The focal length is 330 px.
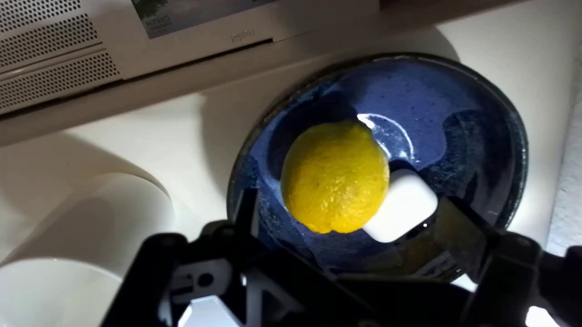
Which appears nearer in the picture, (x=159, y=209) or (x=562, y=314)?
(x=562, y=314)

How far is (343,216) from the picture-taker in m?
0.204

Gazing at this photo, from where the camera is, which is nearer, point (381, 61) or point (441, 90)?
point (381, 61)

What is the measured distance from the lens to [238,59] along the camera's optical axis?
0.329 m

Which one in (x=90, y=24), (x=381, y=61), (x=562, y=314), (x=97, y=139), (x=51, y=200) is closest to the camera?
(x=562, y=314)

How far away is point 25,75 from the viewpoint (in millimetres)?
390

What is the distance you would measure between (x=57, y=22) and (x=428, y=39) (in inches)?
14.87

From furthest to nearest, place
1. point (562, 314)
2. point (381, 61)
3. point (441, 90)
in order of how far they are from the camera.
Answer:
point (441, 90) → point (381, 61) → point (562, 314)

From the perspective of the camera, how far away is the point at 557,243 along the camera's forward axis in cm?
32.4

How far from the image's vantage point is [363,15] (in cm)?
37.3

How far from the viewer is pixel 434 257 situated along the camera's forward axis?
25.9cm

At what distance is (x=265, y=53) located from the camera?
30.7cm

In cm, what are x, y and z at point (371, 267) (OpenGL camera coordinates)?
(6.8, -8.7, -28.2)

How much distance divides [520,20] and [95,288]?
32.8 centimetres

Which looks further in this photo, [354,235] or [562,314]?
[354,235]

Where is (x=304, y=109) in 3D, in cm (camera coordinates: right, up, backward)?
(0.9, 3.7, -22.2)

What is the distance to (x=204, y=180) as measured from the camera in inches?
10.81

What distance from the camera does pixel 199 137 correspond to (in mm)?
253

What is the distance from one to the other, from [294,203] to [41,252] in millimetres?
141

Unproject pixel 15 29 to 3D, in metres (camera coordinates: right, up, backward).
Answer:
(-0.296, 0.147, -0.359)

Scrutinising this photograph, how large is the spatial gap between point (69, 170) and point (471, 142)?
0.978 feet

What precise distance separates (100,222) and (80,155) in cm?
7.7

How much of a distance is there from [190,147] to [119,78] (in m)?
0.213
